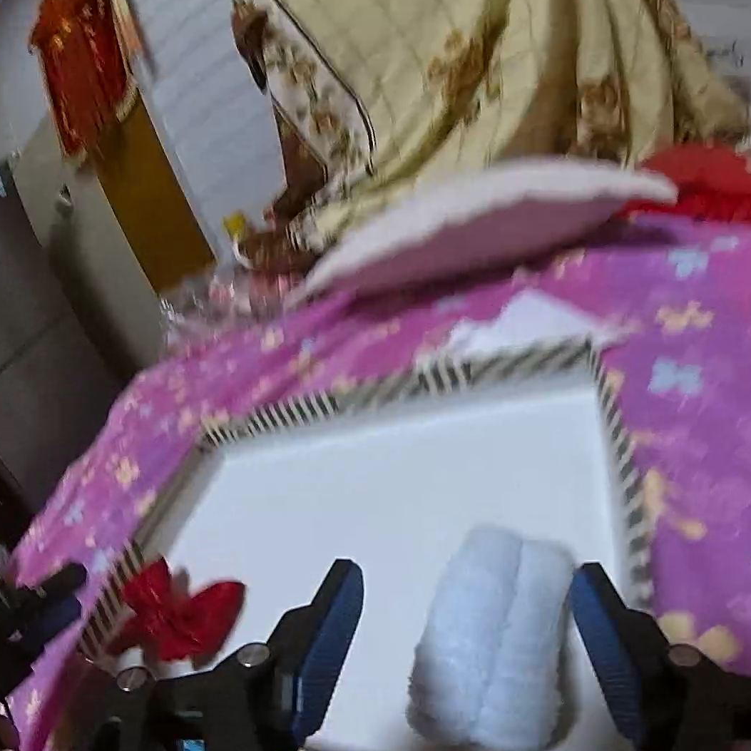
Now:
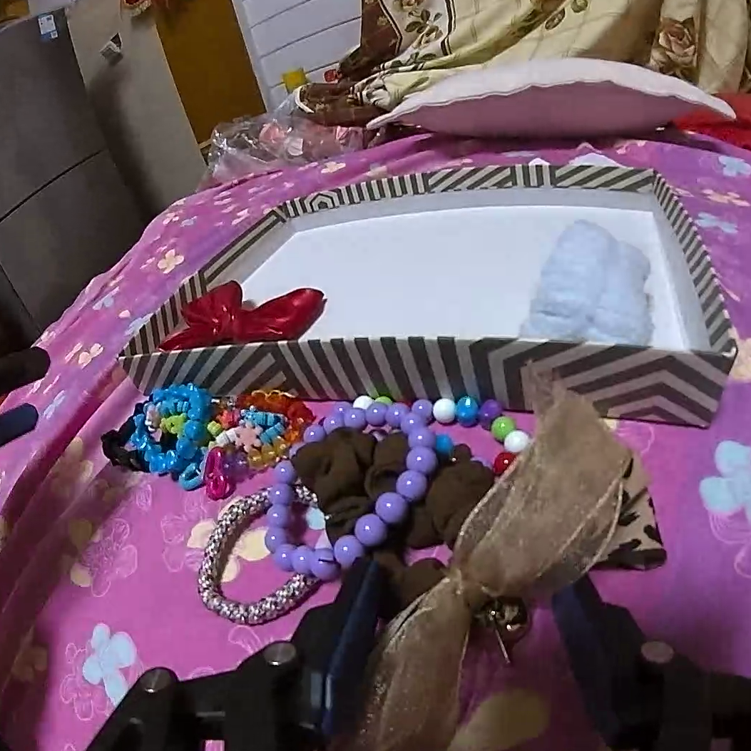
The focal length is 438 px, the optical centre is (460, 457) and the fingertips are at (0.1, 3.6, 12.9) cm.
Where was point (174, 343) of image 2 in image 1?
[116, 644]
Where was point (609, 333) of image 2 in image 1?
[497, 740]
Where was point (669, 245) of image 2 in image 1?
[612, 467]
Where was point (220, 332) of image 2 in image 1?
[154, 633]
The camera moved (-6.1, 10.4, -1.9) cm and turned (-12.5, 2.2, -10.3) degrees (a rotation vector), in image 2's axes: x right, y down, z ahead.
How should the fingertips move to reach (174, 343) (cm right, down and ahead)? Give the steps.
Same point in image 1: (116, 644)
Lens distortion: too large to triangulate
Depth ~ 22.7 cm
Right of the camera ~ -18.0 cm
Down from the camera ~ -7.2 cm
Offset = (right, down, depth) - fingertips = (-18.0, -7.2, 22.7) - (0.1, 3.6, 12.9) = (-18.1, -10.8, 9.8) cm
If I closed now, would that point be between the fingertips? no
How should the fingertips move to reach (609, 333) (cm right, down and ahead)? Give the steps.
Same point in image 1: (497, 740)
Lens distortion: too large to triangulate
Depth ~ 14.8 cm
Right of the camera ~ 5.4 cm
Down from the camera ~ -4.5 cm
Offset = (right, down, depth) - fingertips = (5.4, -4.5, 14.8) - (0.1, 3.6, 12.9) = (5.3, -8.1, 1.9) cm
If I closed now, would that point be between the fingertips? no
